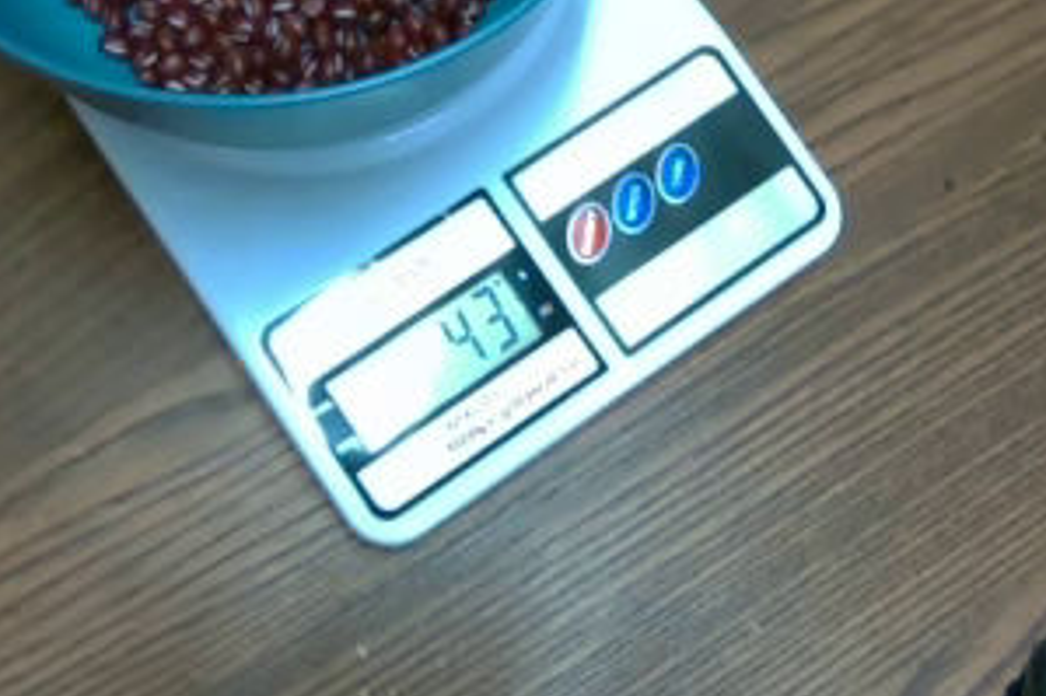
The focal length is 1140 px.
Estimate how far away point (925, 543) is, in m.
0.29
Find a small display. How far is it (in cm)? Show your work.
Pixel: (474, 334)
Endpoints: (348, 417), (523, 301)
Size in pixels = √((523 − 348)² + (417 − 301)²) = 210 px
Actual size ≈ 5.2 cm
Depth = focal length × actual size / size in pixels = 1140 × 5.2 / 210 = 28.2 cm
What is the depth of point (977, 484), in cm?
29.6
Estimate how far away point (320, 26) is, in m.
0.27
